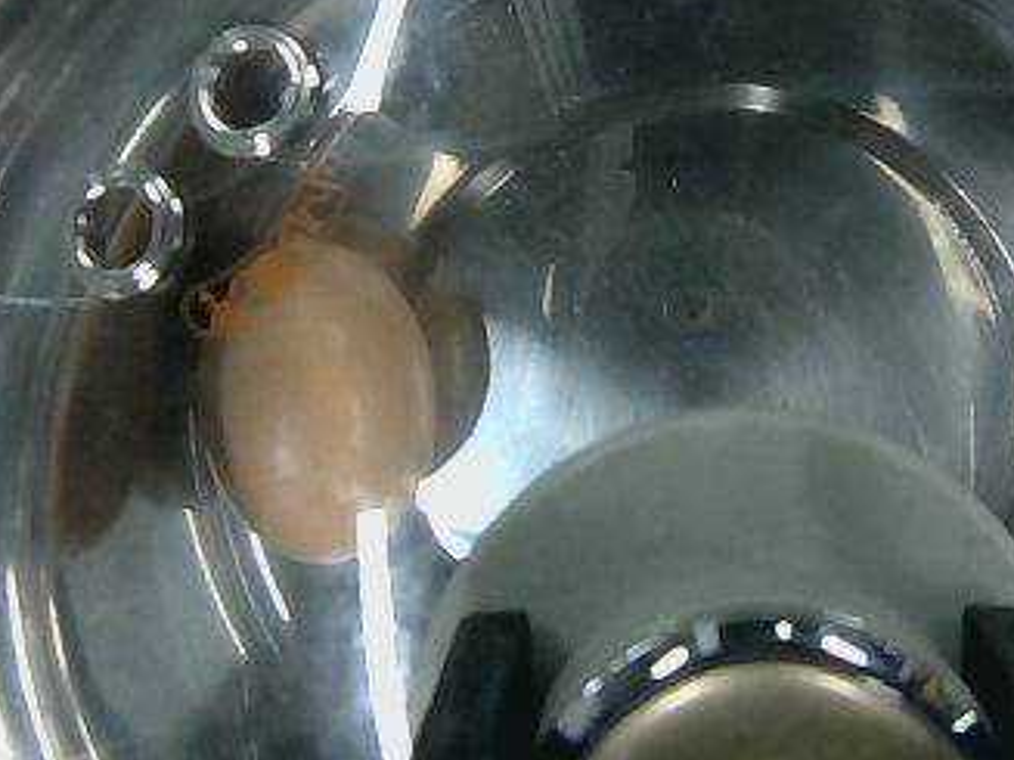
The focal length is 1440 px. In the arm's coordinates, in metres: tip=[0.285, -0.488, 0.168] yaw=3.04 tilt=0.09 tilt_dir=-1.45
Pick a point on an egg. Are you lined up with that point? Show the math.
Egg: pixel (324, 370)
Going straight down, the gripper lands at: (741, 686)
Gap right in the picture ≈ -0.068 m
Gap up in the picture ≈ 0.020 m
Picture right, in the arm's axes = (cos(yaw), sin(yaw)) = (cos(3.04), sin(3.04)) = (-0.995, 0.101)
Picture up, in the arm's axes = (-sin(yaw), cos(yaw)) = (-0.101, -0.995)
Move = gap right * picture right + gap up * picture up = -0.068 * (-0.995, 0.101) + 0.020 * (-0.101, -0.995) = (0.066, -0.027) m
Target = tip + move = (0.285, -0.488) + (0.066, -0.027) = (0.351, -0.515) m
Distance to move = sqrt(0.066^2 + (-0.027)^2) = 0.071 m
Lined up (within 0.02 m)? 0.071 >= 0.02, so no
